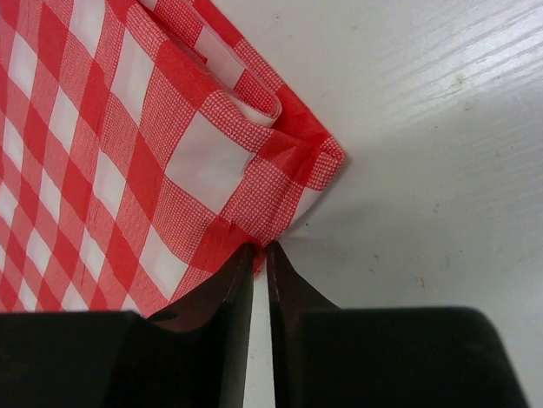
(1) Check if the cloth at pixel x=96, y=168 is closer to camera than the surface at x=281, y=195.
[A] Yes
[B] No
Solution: B
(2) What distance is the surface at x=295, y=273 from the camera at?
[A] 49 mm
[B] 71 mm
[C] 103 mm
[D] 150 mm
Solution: C
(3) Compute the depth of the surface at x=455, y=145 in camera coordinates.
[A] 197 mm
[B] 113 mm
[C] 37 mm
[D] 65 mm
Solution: B
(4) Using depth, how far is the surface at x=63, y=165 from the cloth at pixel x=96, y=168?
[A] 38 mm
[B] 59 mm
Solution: A
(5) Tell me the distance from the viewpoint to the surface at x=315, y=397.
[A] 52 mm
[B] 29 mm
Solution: B
